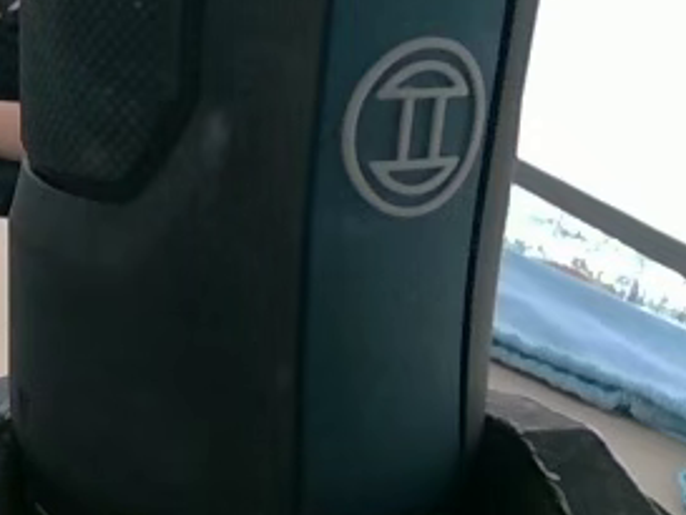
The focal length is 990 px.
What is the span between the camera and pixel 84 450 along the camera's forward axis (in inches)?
2.80

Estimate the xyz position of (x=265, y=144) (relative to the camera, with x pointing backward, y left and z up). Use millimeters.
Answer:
(-63, 5, 7)

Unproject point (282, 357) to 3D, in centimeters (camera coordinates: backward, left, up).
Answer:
(-6.7, 0.4, -0.7)

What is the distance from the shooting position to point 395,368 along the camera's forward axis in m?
0.070

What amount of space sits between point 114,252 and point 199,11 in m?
0.017

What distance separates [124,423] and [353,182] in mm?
23

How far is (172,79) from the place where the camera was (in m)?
0.062

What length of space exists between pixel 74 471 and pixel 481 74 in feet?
0.132

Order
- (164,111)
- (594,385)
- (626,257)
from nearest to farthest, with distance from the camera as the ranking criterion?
(164,111) → (594,385) → (626,257)

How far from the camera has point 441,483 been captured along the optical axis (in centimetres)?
7.8

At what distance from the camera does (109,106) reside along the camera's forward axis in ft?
0.210

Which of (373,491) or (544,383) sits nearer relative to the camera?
(373,491)

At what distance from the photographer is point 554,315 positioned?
2.650 feet

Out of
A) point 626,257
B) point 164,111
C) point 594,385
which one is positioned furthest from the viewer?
point 626,257

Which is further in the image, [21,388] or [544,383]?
[544,383]

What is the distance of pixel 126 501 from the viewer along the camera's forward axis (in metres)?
0.070

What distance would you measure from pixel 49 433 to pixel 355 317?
0.084 ft

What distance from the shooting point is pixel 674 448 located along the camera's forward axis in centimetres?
69.2

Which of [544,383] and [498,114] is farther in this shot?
[544,383]

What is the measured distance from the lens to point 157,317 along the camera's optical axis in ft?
0.218

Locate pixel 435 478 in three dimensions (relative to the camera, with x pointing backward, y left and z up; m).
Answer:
(-0.077, -0.007, -0.017)
